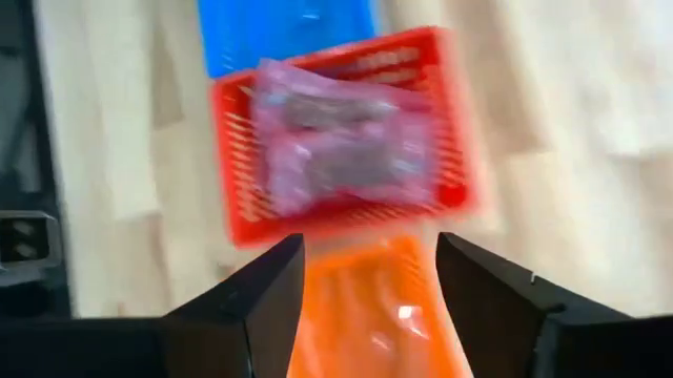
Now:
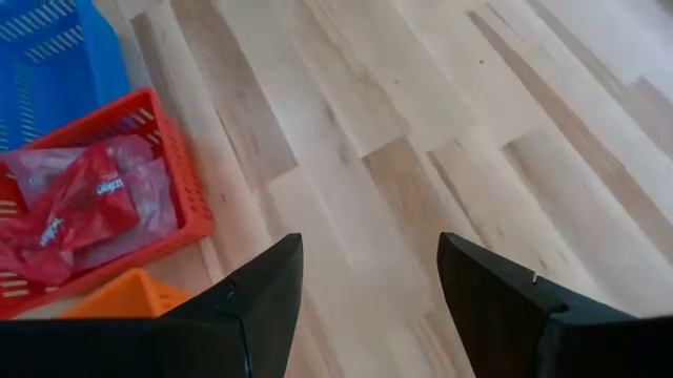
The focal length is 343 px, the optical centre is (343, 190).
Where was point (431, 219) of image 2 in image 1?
out of view
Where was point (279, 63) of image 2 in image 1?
[538, 21]
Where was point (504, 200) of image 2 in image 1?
out of view
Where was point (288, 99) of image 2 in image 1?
[542, 68]
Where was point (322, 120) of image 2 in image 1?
[577, 104]
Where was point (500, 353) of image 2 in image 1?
on the gripper
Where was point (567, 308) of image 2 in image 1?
on the gripper
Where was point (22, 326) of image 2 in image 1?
on the gripper
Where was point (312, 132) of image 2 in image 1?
[563, 116]
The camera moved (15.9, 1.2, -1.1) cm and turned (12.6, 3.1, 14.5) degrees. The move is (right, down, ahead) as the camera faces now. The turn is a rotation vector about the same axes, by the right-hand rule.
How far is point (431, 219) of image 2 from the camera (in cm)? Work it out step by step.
Same point in image 1: out of view, so can't triangulate
Depth ≈ 24.1 cm
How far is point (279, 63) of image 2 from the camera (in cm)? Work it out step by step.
Same point in image 1: (538, 21)
Lens distortion: small
Without the rotation = (538, 21) rotated by (-12.6, -3.1, -14.5) degrees = (465, 74)
Parallax in x = 465 - 279 = 186 px
Pixels from centre = 465 - 343 = 122 px
Depth = (focal length * move right - pixels from centre * move ahead) / parallax = (343 * 15.9 - 122 * (-1.1)) / 186 = (5453.7 - (-134.2)) / 186 = 5587.9 / 186 = 30.0 cm
